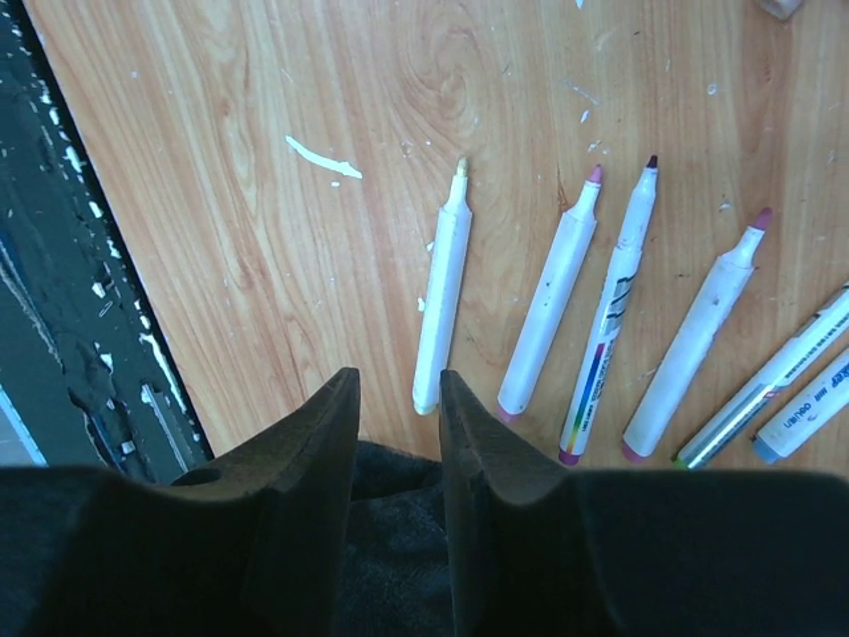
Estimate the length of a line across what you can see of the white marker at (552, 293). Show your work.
Real span ~ 1.3 cm
Edges: (536, 288), (567, 299)
Span in pixels = sqrt((567 - 536)**2 + (299 - 288)**2) = 33 px
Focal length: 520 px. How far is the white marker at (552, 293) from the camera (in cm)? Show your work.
Distance from the camera = focal length * real span / span in pixels = 520 * 1.3 / 33 = 20.5 cm
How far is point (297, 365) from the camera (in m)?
0.250
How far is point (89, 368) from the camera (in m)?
0.279
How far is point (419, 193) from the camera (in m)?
0.203
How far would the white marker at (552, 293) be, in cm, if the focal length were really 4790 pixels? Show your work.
Distance from the camera = focal length * real span / span in pixels = 4790 * 1.3 / 33 = 188.7 cm
